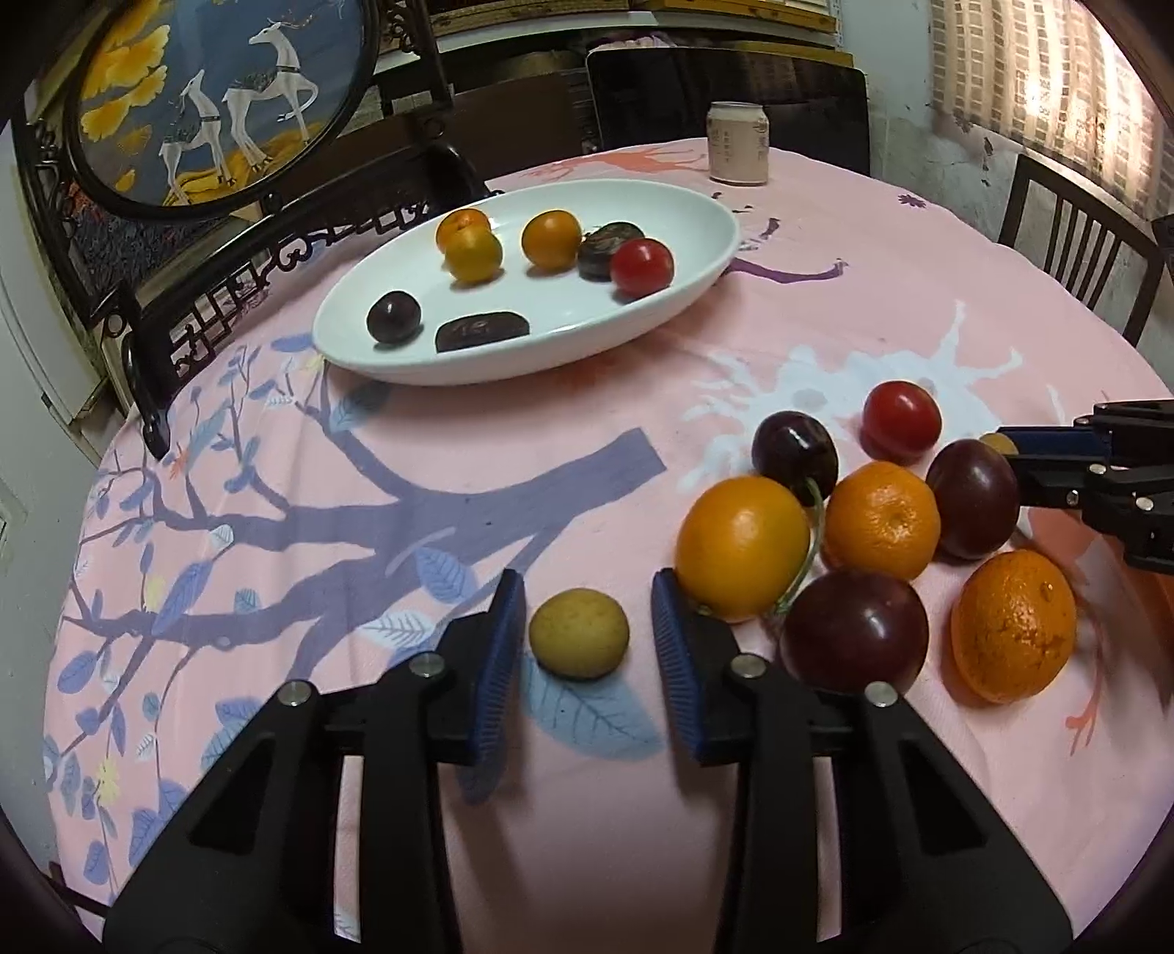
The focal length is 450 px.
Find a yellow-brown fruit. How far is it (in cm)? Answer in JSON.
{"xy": [580, 633], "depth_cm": 10.3}
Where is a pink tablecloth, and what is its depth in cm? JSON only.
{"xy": [514, 441], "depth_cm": 17.6}
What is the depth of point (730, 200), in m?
0.331
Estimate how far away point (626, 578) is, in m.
0.132
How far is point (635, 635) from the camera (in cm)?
12.0
